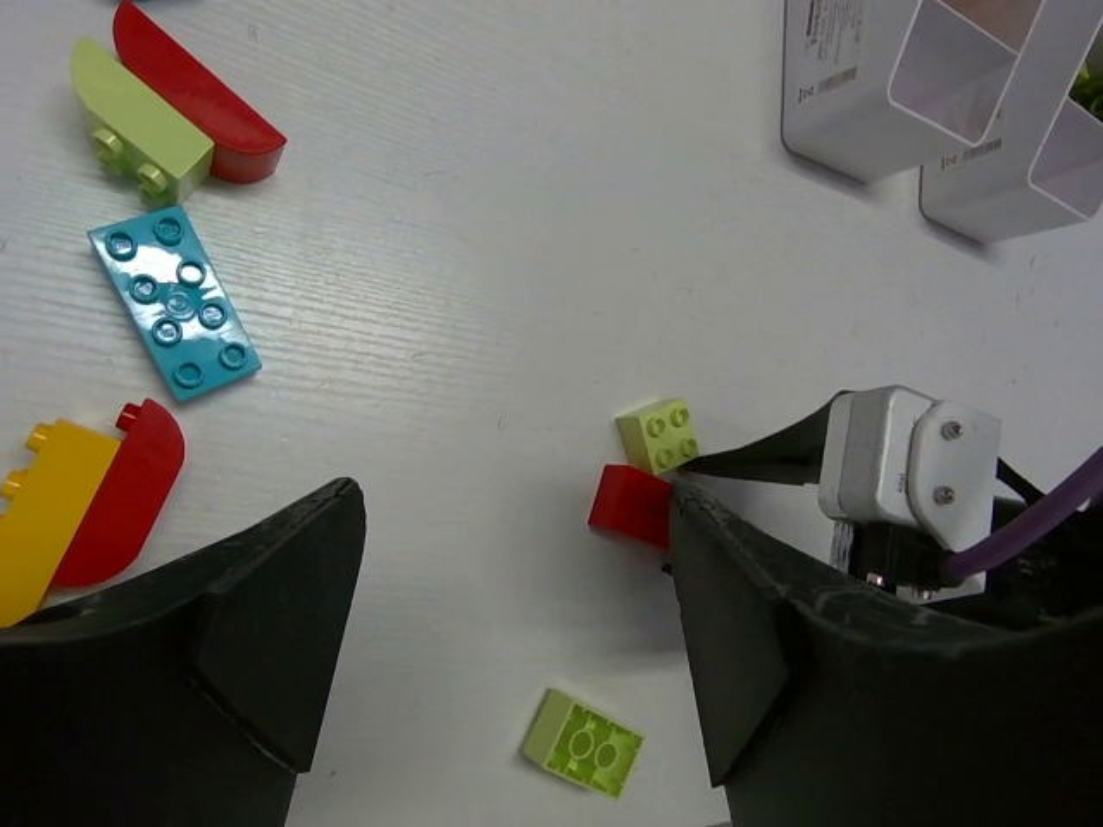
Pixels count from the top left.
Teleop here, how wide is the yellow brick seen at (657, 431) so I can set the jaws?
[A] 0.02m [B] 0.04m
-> B
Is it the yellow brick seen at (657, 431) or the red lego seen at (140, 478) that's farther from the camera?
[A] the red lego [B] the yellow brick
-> B
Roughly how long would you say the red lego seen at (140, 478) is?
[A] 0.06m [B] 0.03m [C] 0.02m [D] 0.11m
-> A
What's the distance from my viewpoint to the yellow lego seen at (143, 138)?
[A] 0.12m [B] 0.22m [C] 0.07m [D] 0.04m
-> B
